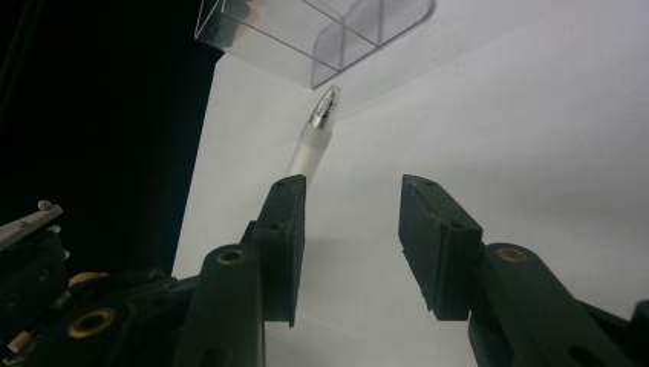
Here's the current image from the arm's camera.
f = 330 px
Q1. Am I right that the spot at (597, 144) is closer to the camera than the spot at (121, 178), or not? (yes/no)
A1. yes

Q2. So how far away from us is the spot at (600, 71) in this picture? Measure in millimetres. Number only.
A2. 119

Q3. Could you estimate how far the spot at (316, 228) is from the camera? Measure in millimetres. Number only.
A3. 242

